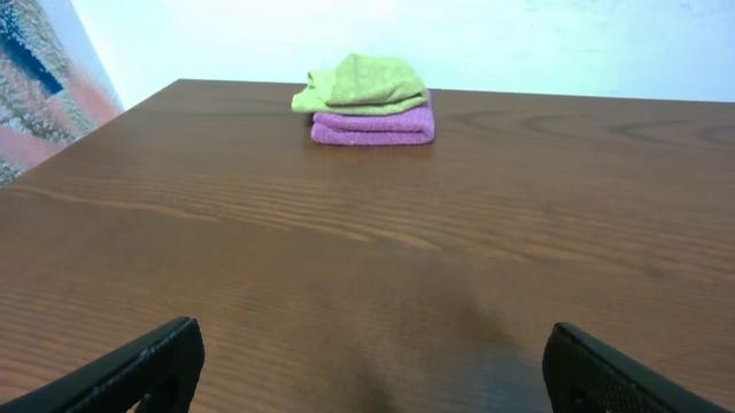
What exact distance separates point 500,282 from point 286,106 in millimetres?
427

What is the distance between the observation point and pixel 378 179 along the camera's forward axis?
0.416 metres

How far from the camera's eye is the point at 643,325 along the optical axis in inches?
10.28

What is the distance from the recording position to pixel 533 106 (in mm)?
537

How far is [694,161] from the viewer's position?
1.344ft

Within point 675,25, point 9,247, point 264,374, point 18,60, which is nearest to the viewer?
point 264,374

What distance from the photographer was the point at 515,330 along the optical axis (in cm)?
26.4

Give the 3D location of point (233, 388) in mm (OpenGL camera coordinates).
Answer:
(-90, -119, -243)

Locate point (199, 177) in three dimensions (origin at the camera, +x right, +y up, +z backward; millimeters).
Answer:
(-203, 35, -442)

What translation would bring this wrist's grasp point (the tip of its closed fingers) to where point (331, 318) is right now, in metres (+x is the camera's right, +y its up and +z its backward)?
(-0.028, -0.050, -0.186)

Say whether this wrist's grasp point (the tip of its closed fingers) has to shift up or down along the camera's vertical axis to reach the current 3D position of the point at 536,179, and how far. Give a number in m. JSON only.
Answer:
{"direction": "up", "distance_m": 0.063}

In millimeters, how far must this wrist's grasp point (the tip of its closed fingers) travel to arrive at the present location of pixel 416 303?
199

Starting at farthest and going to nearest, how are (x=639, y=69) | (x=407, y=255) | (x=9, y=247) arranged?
(x=639, y=69)
(x=9, y=247)
(x=407, y=255)

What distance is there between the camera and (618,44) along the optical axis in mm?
533

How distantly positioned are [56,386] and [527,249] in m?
0.323

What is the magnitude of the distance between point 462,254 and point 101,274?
0.319m

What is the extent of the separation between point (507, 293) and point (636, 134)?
0.323 metres

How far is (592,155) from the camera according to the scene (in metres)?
0.431

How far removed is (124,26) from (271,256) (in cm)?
66.7

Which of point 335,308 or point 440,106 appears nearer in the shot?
point 335,308

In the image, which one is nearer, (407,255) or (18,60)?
(407,255)

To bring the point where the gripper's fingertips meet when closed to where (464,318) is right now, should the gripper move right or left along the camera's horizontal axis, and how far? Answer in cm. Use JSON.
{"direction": "right", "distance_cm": 7.0}

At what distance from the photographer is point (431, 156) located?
17.54 inches

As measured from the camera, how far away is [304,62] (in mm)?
665

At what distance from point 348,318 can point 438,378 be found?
7.7 centimetres

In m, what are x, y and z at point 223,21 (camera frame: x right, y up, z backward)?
(-0.261, 0.330, -0.657)

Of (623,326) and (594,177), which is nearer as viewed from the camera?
(623,326)
